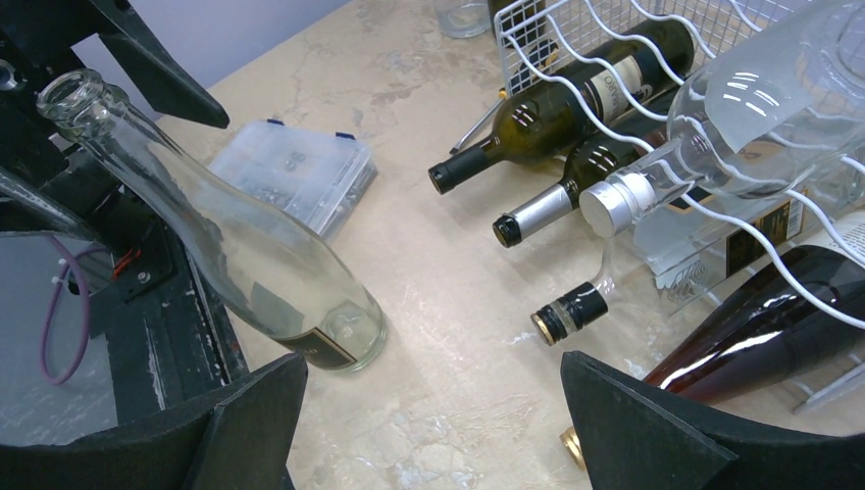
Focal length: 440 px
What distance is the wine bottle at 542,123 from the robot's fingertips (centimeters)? It measures 34.0 centimeters.
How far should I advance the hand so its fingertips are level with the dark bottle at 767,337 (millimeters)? Approximately 88 millimeters.
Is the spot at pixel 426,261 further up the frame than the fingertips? Yes.
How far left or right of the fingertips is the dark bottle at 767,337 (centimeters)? For the dark bottle at 767,337: 21.9 centimeters to the right.
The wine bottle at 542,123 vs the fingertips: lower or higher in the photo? In the photo, the wine bottle at 542,123 appears higher than the fingertips.
